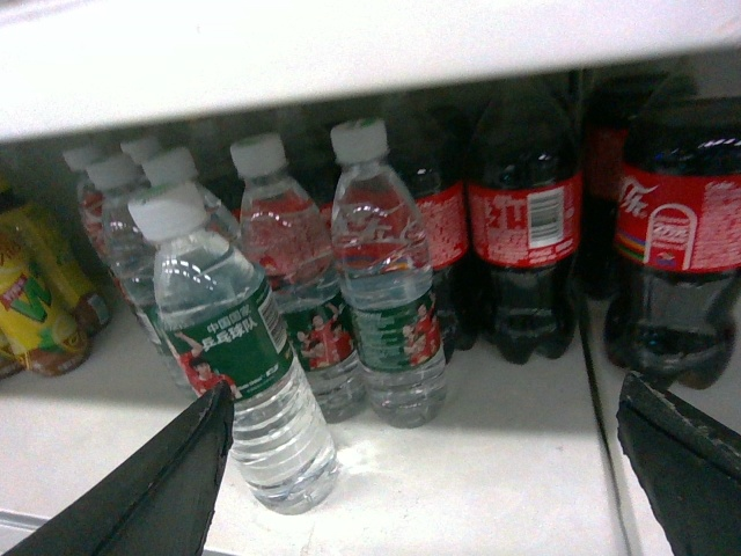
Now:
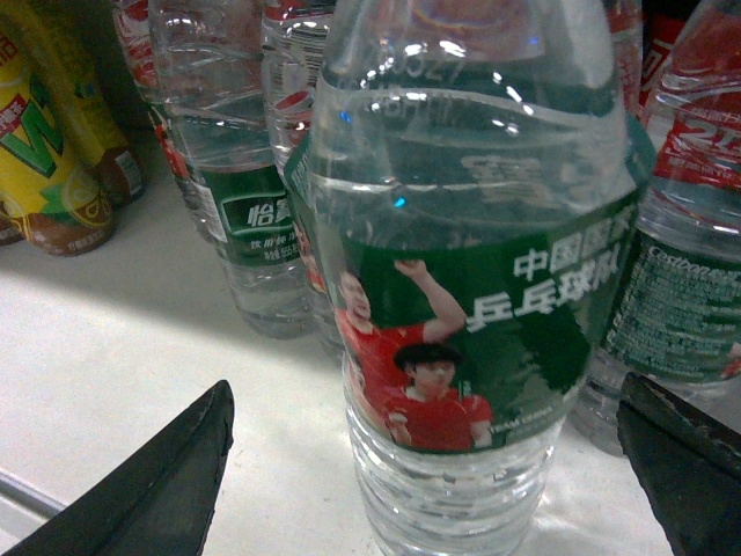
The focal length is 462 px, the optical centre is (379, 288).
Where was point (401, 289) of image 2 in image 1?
[180, 341]
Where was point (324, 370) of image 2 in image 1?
hidden
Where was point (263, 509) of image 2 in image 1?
hidden
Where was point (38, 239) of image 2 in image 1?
[36, 366]
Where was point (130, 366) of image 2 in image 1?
[107, 438]
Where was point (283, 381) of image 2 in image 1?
hidden
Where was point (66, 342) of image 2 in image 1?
[61, 432]
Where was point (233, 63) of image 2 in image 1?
[147, 248]
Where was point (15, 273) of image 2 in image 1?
[19, 395]
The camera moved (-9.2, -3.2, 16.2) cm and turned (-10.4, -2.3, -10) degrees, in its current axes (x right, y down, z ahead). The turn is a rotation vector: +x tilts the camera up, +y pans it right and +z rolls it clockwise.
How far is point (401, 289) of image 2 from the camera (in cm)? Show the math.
In image 1: (180, 341)
Lens distortion: small
Without the rotation = (180, 341) rotated by (10.4, 2.3, 10) degrees = (202, 224)
Shift in x = 202 - 401 = -199 px
Pixels from centre = 202 - 379 = -177 px
Depth = (focal length × move right - pixels from centre × move ahead) / shift = (462 × (-9.2) - (-177) × 16.2) / (-199) = (-4250.4 - (-2867.4)) / (-199) = -1383 / (-199) = 6.9 cm
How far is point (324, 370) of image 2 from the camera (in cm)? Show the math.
In image 1: hidden, so can't triangulate
Depth ≈ 26.8 cm
